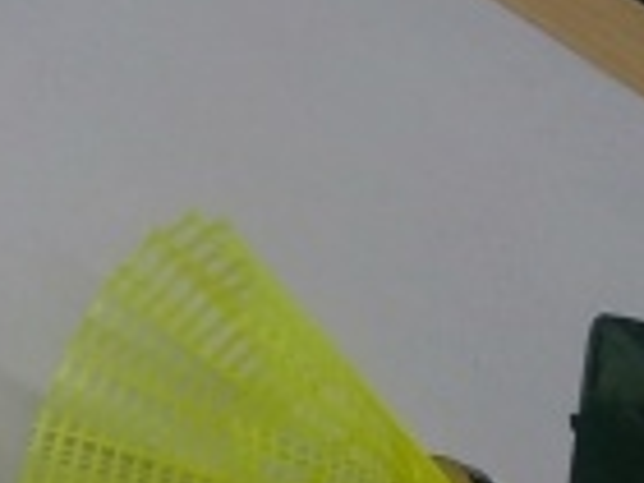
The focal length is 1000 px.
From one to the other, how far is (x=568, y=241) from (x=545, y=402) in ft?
0.168

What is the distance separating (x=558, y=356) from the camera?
8.78 inches

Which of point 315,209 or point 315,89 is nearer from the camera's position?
point 315,209

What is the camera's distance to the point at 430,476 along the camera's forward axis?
14.6cm

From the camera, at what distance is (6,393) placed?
163 mm

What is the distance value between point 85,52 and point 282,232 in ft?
0.205

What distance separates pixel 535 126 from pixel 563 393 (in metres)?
0.086

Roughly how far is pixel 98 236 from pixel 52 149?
24 millimetres

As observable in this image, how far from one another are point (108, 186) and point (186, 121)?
0.097 ft

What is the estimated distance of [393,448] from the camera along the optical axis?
14.3cm

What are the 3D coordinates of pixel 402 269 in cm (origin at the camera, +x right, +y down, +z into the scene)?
(1.7, 0.6, 22.1)

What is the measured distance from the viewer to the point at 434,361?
0.681ft

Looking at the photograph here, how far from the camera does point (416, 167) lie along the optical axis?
0.246 m

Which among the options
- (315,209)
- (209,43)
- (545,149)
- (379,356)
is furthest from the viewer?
(545,149)

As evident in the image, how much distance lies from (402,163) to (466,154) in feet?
0.068

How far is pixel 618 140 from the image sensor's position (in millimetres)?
287

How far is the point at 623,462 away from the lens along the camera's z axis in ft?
0.314

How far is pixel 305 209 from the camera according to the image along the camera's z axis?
221 millimetres

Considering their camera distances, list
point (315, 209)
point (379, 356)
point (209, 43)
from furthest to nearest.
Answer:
point (209, 43)
point (315, 209)
point (379, 356)

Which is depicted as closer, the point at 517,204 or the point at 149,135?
the point at 149,135

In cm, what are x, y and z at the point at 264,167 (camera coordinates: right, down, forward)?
(-1.3, -1.6, 22.5)

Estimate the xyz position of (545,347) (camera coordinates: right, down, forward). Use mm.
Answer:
(47, 23, 223)

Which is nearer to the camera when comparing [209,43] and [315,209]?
[315,209]
